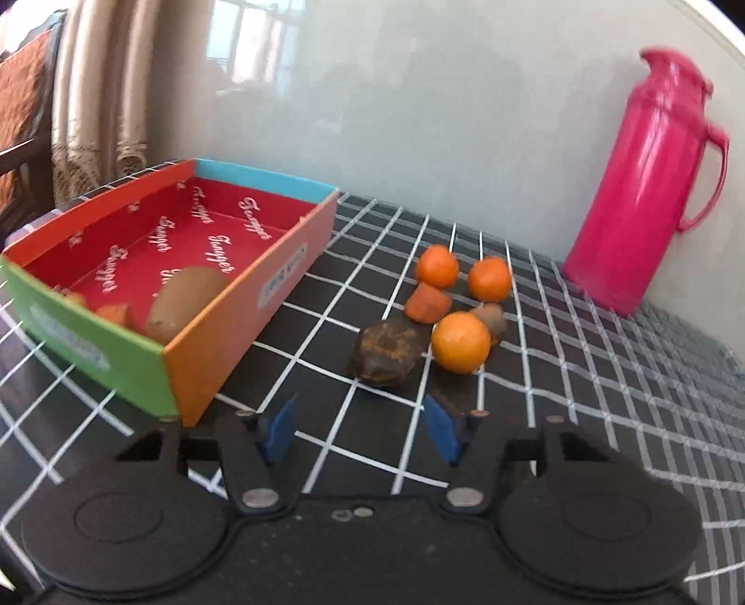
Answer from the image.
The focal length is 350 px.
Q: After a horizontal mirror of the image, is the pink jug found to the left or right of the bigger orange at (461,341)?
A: left
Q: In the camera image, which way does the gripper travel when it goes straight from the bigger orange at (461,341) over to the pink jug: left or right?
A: right
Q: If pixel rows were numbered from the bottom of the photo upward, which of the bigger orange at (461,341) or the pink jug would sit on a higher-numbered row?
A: the pink jug
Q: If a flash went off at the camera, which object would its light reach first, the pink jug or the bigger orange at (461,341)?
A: the bigger orange
